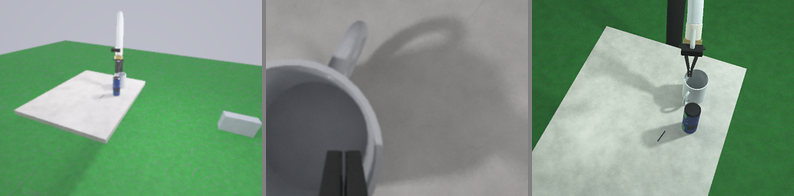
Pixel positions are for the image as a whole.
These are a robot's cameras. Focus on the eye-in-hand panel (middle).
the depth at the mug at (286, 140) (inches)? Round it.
10 inches or so.

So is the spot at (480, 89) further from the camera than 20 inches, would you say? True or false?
False.

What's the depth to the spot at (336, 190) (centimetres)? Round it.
The spot at (336, 190) sits about 13 centimetres away.

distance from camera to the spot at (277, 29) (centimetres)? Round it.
The camera is 26 centimetres from the spot at (277, 29).

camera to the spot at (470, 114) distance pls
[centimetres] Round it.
Approximately 28 centimetres.

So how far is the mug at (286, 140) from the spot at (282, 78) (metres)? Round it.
About 0.07 metres, straight-line.

